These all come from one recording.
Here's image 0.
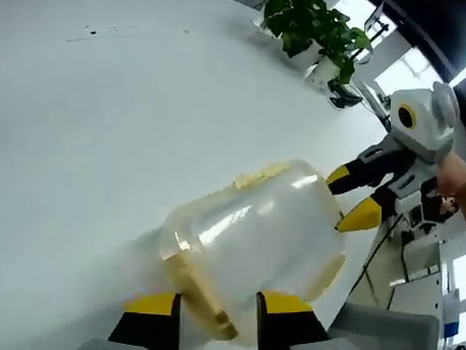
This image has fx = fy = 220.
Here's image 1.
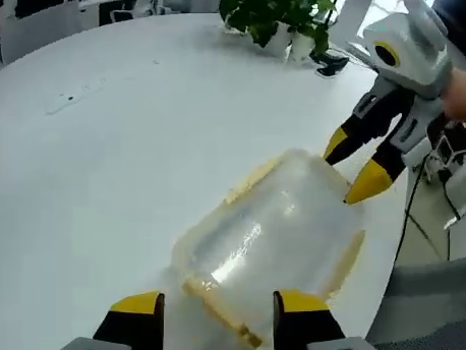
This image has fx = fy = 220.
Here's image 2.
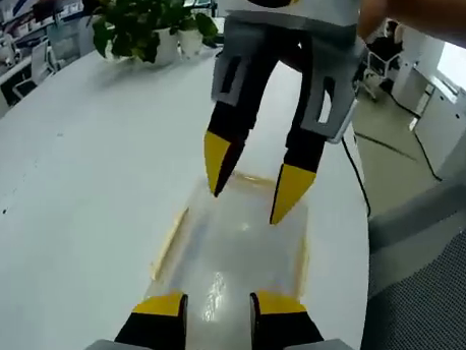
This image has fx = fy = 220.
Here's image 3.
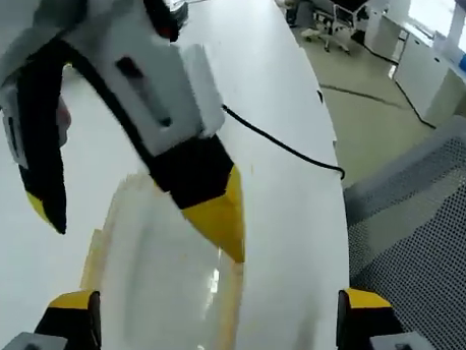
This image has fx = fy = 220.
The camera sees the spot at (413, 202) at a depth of 0.167 m.
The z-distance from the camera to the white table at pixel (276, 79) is 0.378 m.
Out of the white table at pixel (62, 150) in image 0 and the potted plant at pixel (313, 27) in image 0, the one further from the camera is the potted plant.
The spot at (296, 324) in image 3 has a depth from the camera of 0.162 m.
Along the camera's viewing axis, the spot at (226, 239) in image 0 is 0.125 m out.
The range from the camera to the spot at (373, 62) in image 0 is 3.744 m.
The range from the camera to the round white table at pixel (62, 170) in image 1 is 0.216 m.
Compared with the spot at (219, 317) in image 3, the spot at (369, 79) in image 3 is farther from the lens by 1.791 m.
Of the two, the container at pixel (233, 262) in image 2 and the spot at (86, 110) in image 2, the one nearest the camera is the container at pixel (233, 262) in image 2.
